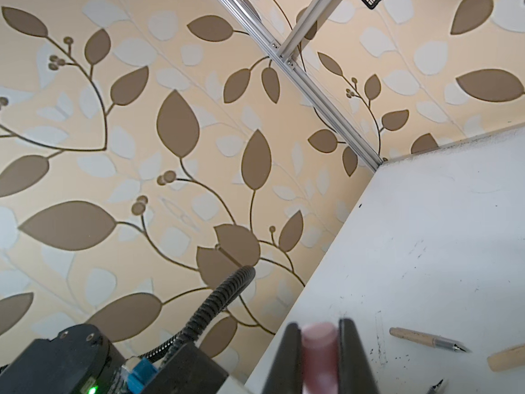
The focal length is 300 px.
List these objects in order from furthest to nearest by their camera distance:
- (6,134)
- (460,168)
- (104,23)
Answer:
(104,23)
(6,134)
(460,168)

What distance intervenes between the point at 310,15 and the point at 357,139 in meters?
0.377

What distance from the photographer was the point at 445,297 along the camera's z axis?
0.398m

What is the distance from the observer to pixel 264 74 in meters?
0.851

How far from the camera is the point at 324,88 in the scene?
83.7 cm

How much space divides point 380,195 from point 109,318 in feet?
2.133

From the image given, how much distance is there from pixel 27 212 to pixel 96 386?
0.628 meters

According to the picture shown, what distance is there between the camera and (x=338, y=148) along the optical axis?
0.904 m

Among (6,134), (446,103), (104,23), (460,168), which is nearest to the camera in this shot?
(460,168)

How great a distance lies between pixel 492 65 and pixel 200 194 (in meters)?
0.676

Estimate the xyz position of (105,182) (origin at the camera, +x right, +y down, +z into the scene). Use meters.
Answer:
(-0.331, -0.037, 0.735)

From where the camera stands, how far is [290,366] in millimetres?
75

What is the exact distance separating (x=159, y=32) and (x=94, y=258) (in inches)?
20.18

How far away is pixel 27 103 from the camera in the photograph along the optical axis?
2.314 ft

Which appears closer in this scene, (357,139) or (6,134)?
(6,134)

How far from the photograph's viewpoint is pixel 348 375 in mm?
70

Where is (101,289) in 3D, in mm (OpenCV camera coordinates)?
(-323, 174, 725)

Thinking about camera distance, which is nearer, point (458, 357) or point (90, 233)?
point (458, 357)

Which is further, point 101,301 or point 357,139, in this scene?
point 357,139

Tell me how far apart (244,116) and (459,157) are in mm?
539

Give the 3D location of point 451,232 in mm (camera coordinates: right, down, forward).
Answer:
(313, 55, 461)

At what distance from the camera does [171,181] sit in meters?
0.771

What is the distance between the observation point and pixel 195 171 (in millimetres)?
787
